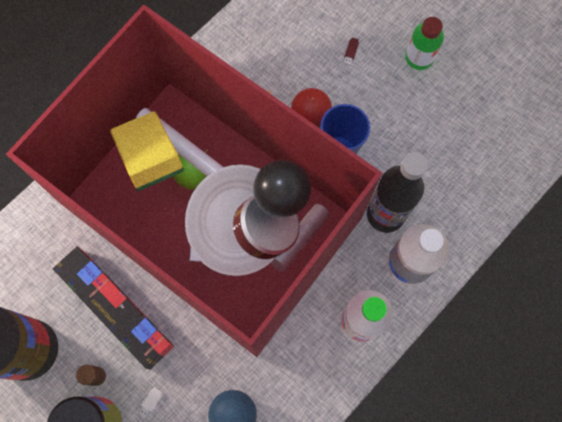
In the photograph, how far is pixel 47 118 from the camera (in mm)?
867

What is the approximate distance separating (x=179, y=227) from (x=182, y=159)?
106 mm

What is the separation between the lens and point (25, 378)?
3.130 feet

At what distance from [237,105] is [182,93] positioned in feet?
0.55

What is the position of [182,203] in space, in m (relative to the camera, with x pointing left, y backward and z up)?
(0.151, -1.058, 0.011)

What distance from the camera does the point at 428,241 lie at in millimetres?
889

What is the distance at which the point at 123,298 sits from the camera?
0.98m

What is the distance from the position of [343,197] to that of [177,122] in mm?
293

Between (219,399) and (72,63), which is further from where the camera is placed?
(72,63)

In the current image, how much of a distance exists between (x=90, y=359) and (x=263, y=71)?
51.6 cm

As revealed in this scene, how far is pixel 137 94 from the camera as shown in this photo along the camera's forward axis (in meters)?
1.04

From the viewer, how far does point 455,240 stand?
104.8 cm

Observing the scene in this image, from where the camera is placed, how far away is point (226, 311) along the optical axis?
1015 millimetres

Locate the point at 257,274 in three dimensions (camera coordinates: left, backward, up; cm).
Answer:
(3.4, -103.0, -9.4)

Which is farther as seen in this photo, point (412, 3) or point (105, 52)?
point (412, 3)

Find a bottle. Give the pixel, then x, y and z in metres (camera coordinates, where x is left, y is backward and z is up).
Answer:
(366, 316), at (-0.107, -0.870, -0.133)

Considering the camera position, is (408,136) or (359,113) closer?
(359,113)

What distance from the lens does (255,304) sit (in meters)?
1.02

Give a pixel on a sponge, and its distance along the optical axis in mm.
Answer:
(147,150), 919 mm
